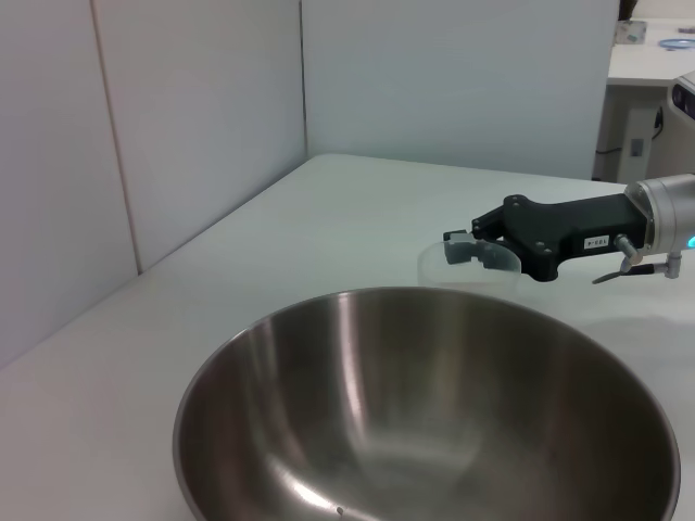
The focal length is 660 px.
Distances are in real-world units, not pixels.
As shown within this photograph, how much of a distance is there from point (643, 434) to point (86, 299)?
1.434ft

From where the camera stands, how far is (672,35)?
199.8 centimetres

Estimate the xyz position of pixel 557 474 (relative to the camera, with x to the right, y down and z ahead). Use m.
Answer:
(0.115, 0.113, 0.355)

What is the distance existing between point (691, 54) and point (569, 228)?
1.543 m

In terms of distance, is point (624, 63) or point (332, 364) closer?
point (332, 364)

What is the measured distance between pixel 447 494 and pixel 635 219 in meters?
0.248

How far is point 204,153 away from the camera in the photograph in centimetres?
69.6

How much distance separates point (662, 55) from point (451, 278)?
1535 millimetres

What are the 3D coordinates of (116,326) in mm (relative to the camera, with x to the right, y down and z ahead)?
(-182, 51, 541)

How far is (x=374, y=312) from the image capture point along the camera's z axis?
40.1 cm

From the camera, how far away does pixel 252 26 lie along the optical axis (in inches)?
29.54

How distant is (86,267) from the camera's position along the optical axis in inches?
21.80

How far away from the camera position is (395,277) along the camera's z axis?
604mm

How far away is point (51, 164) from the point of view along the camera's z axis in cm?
50.1

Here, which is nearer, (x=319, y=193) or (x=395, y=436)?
(x=395, y=436)

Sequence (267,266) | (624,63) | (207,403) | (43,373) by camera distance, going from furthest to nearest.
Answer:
(624,63)
(267,266)
(43,373)
(207,403)

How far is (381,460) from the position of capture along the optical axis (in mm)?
390

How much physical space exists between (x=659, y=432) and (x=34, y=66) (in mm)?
453

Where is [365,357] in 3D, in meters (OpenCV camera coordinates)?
(0.015, 0.058, 0.403)

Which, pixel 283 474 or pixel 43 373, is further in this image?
pixel 43 373

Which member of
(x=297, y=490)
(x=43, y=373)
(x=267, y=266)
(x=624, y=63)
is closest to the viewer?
(x=297, y=490)

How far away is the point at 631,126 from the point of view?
5.429 ft

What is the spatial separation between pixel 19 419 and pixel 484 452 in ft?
0.989
